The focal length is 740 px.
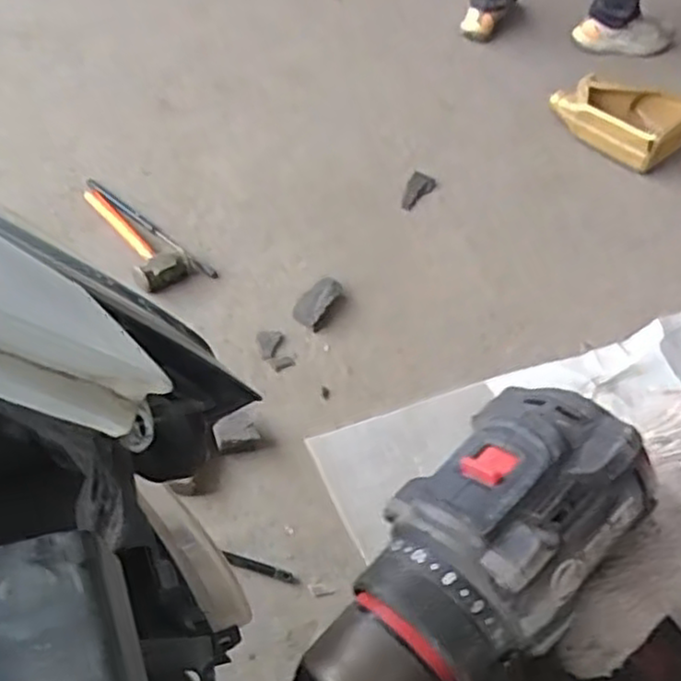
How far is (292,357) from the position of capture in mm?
1371

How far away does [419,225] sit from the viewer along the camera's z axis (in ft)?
5.519

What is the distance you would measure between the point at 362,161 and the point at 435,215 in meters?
0.228

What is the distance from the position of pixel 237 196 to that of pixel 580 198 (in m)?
0.802

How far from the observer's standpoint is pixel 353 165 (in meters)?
1.787

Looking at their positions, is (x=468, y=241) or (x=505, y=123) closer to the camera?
(x=468, y=241)

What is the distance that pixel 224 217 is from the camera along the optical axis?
5.198ft

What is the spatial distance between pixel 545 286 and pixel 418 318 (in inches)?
12.28

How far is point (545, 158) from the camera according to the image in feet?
6.318

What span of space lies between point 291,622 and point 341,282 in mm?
682

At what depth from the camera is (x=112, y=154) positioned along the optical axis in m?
1.643

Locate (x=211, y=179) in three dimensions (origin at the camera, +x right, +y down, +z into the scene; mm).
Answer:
(-286, -354, 1646)

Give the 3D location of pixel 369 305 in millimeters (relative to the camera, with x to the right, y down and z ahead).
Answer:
(56, -67, 1487)

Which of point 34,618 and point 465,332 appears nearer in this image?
point 34,618

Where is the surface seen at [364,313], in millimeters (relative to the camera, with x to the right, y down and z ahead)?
(44, -50, 1466)

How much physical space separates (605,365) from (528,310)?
7.82 inches

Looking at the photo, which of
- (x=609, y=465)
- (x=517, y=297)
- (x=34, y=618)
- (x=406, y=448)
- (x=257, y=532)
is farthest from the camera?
(x=517, y=297)

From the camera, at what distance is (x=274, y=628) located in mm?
1072

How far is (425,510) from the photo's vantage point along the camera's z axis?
0.238m

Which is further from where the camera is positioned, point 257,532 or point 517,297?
point 517,297

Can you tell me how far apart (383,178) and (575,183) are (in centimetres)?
46.7

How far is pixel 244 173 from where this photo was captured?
5.518 feet

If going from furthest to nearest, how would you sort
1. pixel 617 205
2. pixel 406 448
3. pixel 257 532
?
pixel 617 205 > pixel 406 448 > pixel 257 532
